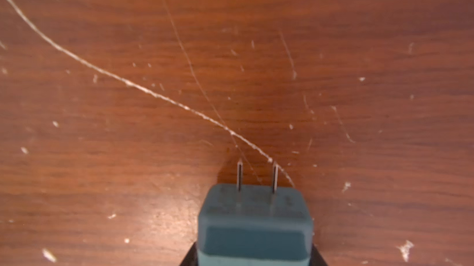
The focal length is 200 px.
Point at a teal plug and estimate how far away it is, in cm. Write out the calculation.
Position in the image: (256, 223)
Endpoints: (197, 236), (312, 236)
Size in the image = 312 - 197 = 115 px
Real size ≈ 3.9 cm
Depth = focal length * real size / size in the image = 200 * 3.9 / 115 = 6.8 cm
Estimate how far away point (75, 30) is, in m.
0.08
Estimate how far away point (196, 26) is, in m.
0.08
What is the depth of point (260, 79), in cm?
8.1
